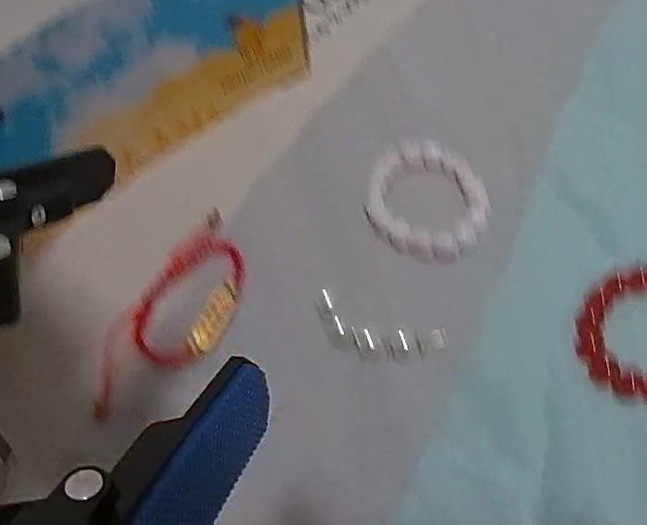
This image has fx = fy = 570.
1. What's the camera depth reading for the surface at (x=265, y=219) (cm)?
31.7 centimetres
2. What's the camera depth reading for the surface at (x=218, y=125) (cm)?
36.5 centimetres
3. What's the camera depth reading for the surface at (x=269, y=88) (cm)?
37.4 centimetres
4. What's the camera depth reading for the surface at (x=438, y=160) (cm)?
32.2 centimetres
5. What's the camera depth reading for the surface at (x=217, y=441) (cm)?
9.9 centimetres
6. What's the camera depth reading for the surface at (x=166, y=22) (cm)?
29.4 centimetres
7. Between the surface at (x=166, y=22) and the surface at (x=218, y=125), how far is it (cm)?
8.5 centimetres
